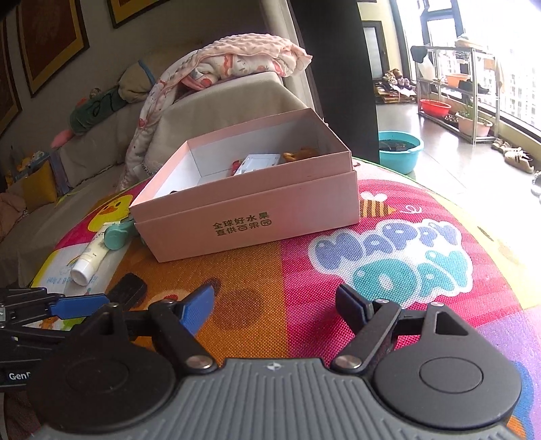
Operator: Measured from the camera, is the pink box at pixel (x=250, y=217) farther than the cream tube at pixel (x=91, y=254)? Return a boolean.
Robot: false
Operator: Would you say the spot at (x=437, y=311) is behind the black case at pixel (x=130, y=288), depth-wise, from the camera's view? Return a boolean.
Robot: false
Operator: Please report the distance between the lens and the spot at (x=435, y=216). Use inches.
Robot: around 8.2 inches
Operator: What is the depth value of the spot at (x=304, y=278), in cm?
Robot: around 18.3 centimeters
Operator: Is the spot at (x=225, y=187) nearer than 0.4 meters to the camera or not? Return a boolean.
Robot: true
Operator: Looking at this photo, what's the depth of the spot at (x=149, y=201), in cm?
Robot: around 19.7 centimeters
